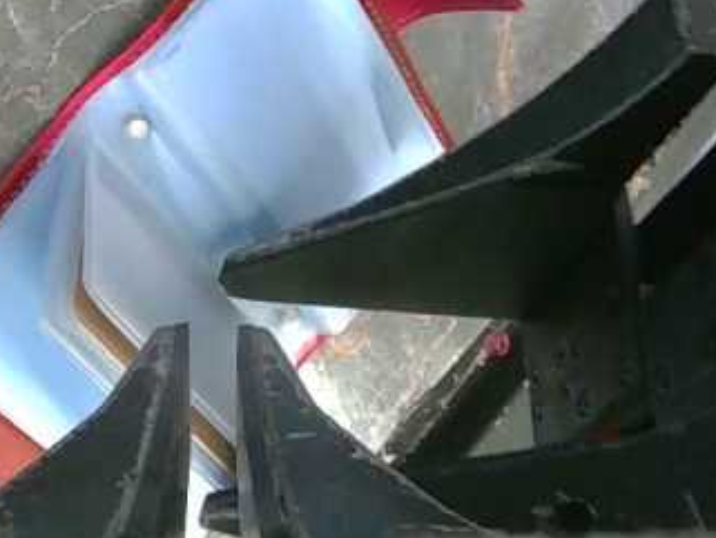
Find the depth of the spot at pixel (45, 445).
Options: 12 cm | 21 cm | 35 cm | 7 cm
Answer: 21 cm
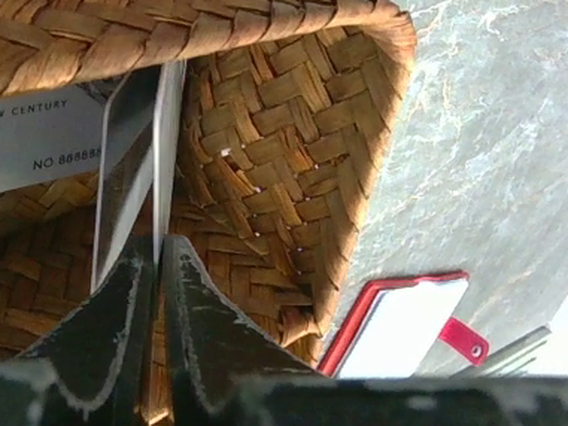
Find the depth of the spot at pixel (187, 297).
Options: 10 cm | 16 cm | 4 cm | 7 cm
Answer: 10 cm
